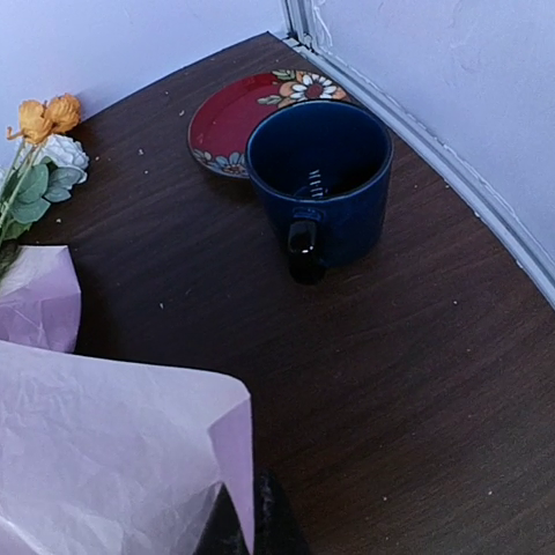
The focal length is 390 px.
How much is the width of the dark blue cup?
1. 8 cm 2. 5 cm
1.
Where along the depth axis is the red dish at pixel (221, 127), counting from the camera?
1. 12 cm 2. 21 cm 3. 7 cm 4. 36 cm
4.
